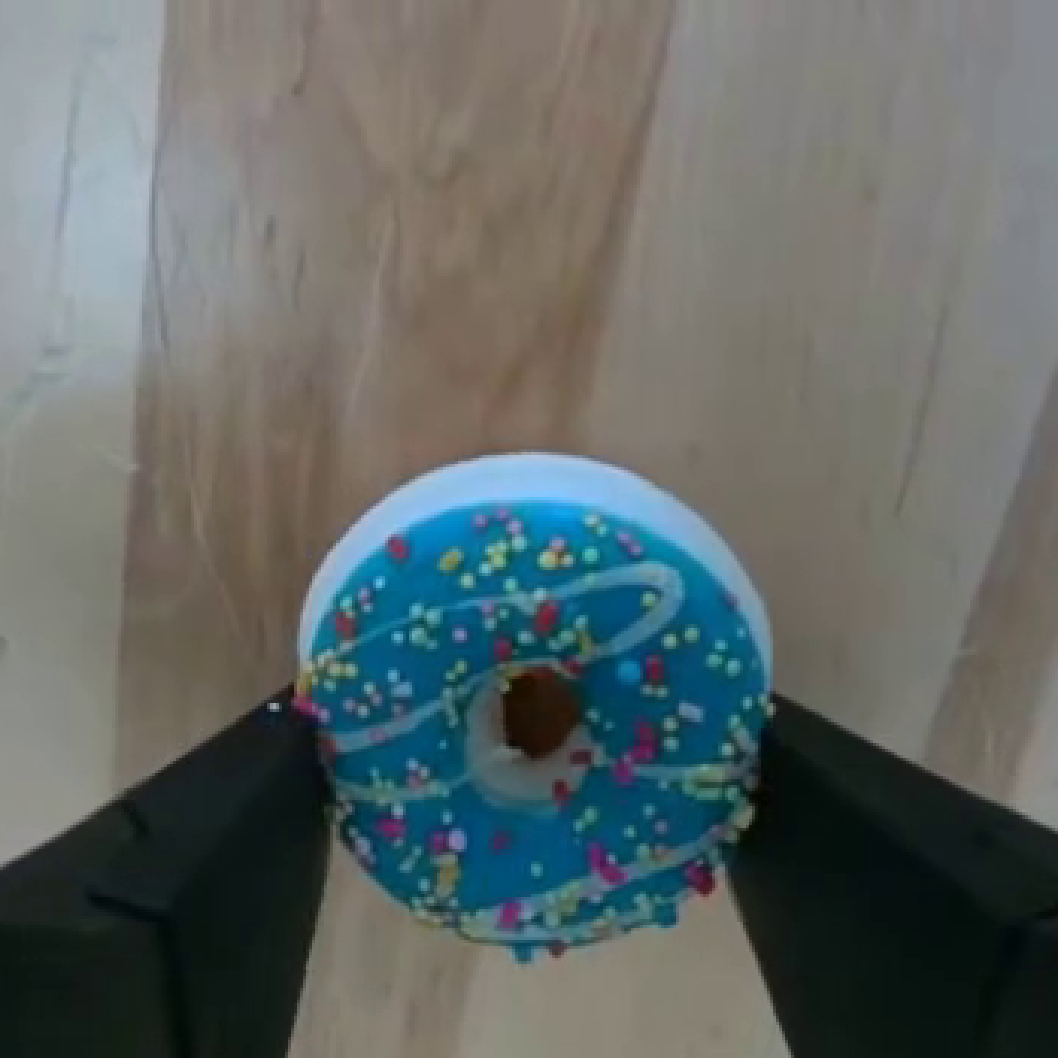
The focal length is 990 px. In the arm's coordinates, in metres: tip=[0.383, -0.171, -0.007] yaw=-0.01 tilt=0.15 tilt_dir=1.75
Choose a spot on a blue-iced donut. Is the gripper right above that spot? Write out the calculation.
Blue-iced donut: pixel (532, 732)
Going straight down, the gripper lands at: (531, 727)
Error right in the picture ≈ 0.000 m
Error up in the picture ≈ 0.006 m
Picture right, in the arm's axes = (cos(yaw), sin(yaw)) = (cos(-0.01), sin(-0.01)) = (1.000, -0.010)
Picture up, in the arm's axes = (-sin(yaw), cos(yaw)) = (0.010, 1.000)
Move = error right × picture right + error up × picture up = 0.000 × (1.000, -0.010) + 0.006 × (0.010, 1.000) = (0.000, 0.006) m
Goal = tip + move = (0.383, -0.171) + (0.000, 0.006) = (0.383, -0.165) m
Distance to move = √(0.000² + 0.006²) = 0.006 m
Lined up (within 0.02 m)? 0.006 < 0.02, so yes
